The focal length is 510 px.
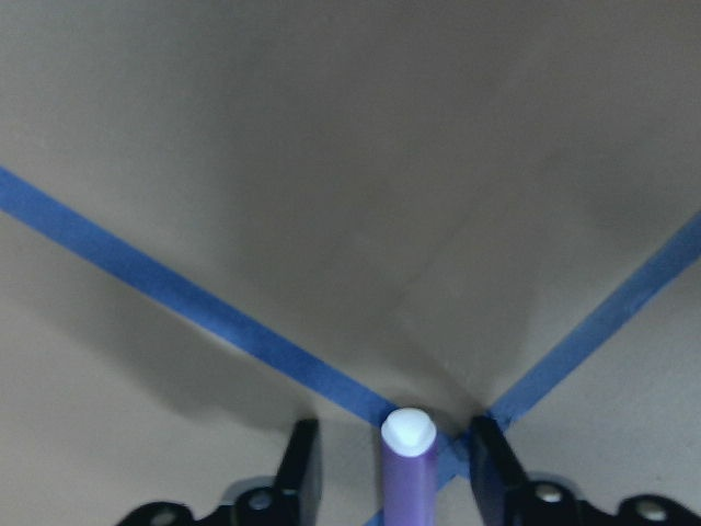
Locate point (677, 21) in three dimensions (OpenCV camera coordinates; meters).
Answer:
(0.070, -0.052, 0.108)

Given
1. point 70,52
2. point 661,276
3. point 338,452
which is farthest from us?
point 338,452

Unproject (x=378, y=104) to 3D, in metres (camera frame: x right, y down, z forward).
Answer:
(0.006, -0.036, 0.114)

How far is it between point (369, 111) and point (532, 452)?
114mm

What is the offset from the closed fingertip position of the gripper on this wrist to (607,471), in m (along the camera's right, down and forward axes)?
(0.068, 0.008, 0.000)

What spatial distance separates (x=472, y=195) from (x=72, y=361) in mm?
116

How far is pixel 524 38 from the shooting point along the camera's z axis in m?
0.11

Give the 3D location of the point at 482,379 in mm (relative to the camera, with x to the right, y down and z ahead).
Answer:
(37, 33, 145)

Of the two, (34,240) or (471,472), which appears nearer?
(34,240)

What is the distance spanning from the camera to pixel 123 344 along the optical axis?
138 mm

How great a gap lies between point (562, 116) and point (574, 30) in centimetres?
1.8

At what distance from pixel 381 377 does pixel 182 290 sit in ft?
0.20

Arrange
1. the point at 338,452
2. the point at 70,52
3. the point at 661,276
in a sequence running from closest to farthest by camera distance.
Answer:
the point at 70,52 < the point at 661,276 < the point at 338,452

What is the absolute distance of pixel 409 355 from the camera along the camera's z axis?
0.463 feet

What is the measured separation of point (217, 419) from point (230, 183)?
71 mm

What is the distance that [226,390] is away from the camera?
0.14 m

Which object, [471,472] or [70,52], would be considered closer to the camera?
[70,52]

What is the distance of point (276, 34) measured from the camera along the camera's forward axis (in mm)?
108

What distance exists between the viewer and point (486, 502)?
135mm

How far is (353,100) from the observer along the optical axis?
11.4 cm

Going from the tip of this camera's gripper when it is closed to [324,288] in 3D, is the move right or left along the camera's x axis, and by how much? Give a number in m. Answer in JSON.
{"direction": "left", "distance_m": 0.020}

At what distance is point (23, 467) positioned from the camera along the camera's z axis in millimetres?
156

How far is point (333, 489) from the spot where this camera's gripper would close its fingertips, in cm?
2.3

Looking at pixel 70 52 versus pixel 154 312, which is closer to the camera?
pixel 70 52

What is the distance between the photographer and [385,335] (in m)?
0.14

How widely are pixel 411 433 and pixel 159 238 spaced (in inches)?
3.30
